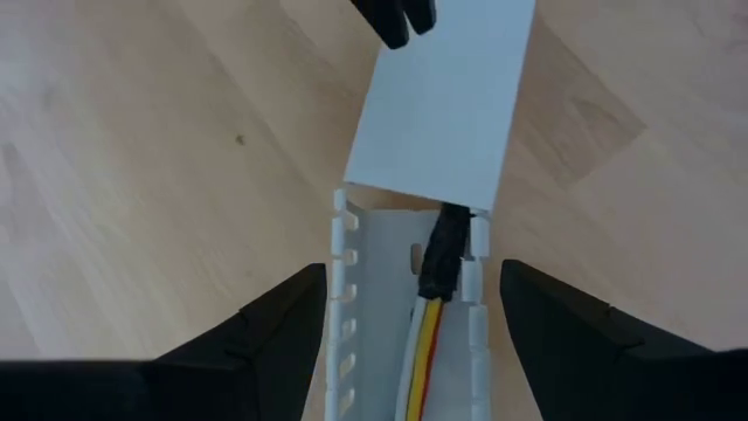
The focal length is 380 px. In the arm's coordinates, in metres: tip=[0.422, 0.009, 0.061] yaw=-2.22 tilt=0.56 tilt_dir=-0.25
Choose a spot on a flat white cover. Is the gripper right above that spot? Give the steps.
Flat white cover: pixel (450, 107)
Where the gripper would land: (426, 279)
Offset right in the image ~ 0.012 m
Offset up in the image ~ 0.057 m
Image right, in the arm's axes = (cos(yaw), sin(yaw)) = (cos(-2.22), sin(-2.22)) = (-0.605, -0.797)
Image up, in the arm's axes = (-sin(yaw), cos(yaw)) = (0.797, -0.605)
Move = offset right * image right + offset up * image up = 0.012 * (-0.605, -0.797) + 0.057 * (0.797, -0.605) = (0.038, -0.044) m
Target = tip + move = (0.422, 0.009) + (0.038, -0.044) = (0.460, -0.035) m
Length of the move = sqrt(0.038**2 + (-0.044)**2) = 0.058 m
Lined up (within 0.02 m)? 0.058 >= 0.02, so no
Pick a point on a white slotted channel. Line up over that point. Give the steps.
White slotted channel: pixel (403, 305)
Where the gripper would land: (426, 279)
Offset right in the image ~ -0.012 m
Offset up in the image ~ -0.010 m
Image right, in the arm's axes = (cos(yaw), sin(yaw)) = (cos(-2.22), sin(-2.22)) = (-0.605, -0.797)
Image up, in the arm's axes = (-sin(yaw), cos(yaw)) = (0.797, -0.605)
Move = offset right * image right + offset up * image up = -0.012 * (-0.605, -0.797) + (-0.010) * (0.797, -0.605) = (-0.001, 0.016) m
Target = tip + move = (0.422, 0.009) + (-0.001, 0.016) = (0.421, 0.025) m
Length of the move = sqrt((-0.001)**2 + 0.016**2) = 0.016 m
Already lined up (within 0.02 m)? 0.016 < 0.02, so yes
